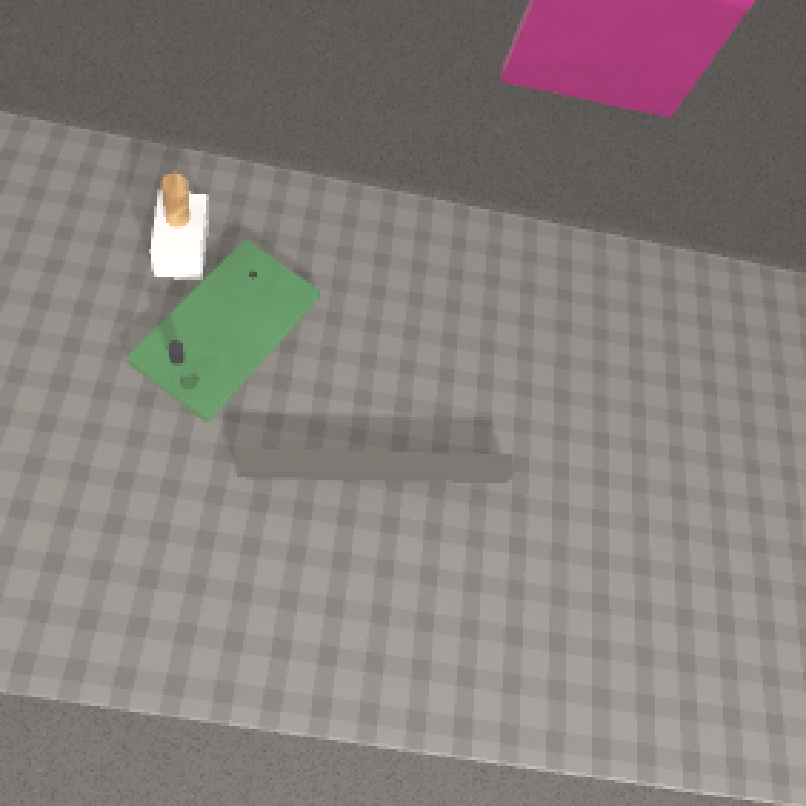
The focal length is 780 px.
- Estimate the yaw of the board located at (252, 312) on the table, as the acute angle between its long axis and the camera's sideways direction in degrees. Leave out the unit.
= 56
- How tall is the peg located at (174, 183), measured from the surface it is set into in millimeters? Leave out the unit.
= 47
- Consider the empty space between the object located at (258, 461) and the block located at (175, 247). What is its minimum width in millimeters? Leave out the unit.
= 176
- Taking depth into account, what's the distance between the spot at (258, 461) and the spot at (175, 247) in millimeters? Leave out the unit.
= 206
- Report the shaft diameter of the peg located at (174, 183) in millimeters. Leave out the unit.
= 22
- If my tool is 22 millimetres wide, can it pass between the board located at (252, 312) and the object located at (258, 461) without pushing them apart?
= yes
